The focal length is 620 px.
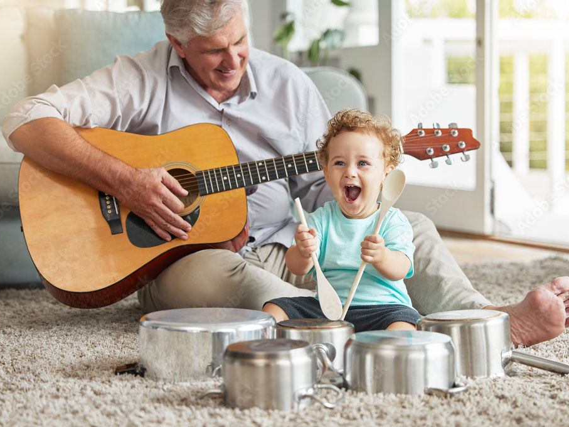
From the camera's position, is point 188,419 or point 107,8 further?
point 107,8

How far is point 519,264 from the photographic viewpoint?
6.68 feet

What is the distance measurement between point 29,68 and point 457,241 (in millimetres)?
1865

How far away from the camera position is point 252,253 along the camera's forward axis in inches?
53.9

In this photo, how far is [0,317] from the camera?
138 centimetres

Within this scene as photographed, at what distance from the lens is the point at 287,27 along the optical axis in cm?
347

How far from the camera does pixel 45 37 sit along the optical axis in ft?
6.97

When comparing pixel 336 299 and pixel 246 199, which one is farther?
pixel 246 199

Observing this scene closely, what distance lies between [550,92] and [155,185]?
10.9 ft

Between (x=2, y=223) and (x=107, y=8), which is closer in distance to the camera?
(x=2, y=223)

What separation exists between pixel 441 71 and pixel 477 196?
0.66 metres

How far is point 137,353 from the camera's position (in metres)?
1.04

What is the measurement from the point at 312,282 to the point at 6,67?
1.45 metres

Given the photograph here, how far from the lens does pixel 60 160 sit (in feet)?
4.00

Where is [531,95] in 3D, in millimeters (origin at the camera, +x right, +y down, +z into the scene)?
(1590, -757, 3994)

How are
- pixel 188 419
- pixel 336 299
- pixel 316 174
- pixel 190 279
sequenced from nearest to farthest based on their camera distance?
pixel 188 419 → pixel 336 299 → pixel 190 279 → pixel 316 174

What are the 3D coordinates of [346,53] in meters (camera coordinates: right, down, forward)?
(0.35, -0.91, 3.52)

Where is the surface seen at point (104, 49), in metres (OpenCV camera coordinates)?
(-0.59, -0.54, 2.01)

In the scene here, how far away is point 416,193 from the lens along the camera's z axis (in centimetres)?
322

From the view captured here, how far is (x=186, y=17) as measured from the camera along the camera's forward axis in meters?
1.26

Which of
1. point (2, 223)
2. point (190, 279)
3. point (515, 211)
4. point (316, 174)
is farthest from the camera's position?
point (515, 211)

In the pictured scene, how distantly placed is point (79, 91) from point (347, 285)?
2.36 ft

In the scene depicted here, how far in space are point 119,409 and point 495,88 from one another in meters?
2.37
